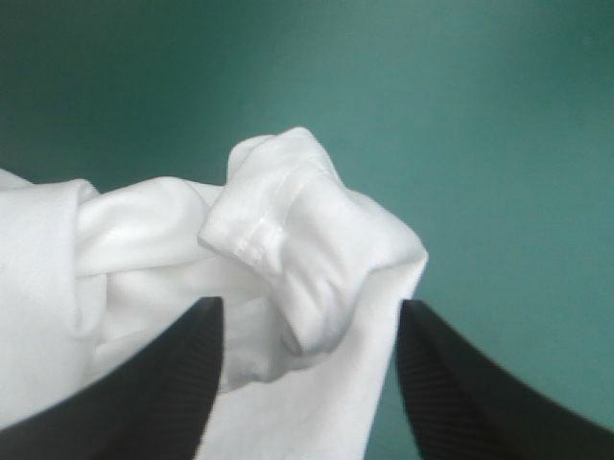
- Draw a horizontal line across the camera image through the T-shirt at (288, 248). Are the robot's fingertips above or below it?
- The robot's fingertips appear below the T-shirt at (288, 248) in the camera image.
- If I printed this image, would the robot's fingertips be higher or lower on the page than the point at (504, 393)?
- The robot's fingertips are higher in the image.
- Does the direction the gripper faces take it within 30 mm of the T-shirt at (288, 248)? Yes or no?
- yes
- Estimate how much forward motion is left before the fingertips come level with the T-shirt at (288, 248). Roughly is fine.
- Close to 0.02 m.
